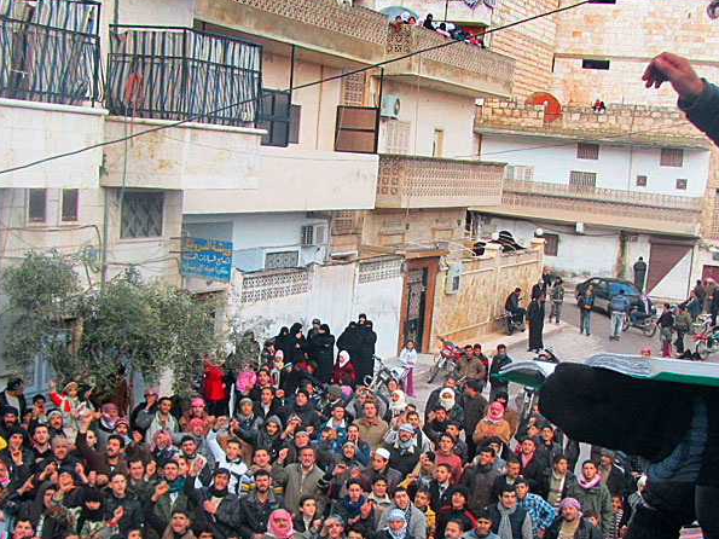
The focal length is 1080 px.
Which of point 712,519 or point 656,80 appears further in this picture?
point 656,80

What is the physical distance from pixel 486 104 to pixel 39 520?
3560cm

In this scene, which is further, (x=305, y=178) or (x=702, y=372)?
(x=305, y=178)

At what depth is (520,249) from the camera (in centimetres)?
3291

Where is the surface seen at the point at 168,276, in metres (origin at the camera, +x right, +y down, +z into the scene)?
(-2.99, 0.12, 17.08)

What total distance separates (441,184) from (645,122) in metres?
16.5

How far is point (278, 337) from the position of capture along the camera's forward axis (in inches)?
687

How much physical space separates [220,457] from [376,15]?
1358cm

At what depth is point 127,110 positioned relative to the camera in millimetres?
14835

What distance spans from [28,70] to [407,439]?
20.2 feet

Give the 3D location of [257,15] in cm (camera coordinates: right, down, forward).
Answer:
(-173, -432, 1895)

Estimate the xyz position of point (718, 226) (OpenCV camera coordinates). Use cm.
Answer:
(1328, -156, 4024)

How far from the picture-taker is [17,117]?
12.4 metres

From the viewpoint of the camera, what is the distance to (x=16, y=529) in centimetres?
785

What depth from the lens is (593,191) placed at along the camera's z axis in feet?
131

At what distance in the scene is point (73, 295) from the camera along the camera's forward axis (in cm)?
1368

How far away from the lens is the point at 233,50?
1567 centimetres

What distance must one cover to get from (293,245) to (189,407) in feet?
26.6

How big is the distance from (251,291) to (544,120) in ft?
81.1

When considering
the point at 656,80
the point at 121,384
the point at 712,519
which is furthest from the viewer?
the point at 121,384

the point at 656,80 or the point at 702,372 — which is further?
the point at 656,80

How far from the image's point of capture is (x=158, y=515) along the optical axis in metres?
9.20

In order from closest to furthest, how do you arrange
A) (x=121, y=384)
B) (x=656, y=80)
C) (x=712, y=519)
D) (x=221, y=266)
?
1. (x=712, y=519)
2. (x=656, y=80)
3. (x=121, y=384)
4. (x=221, y=266)
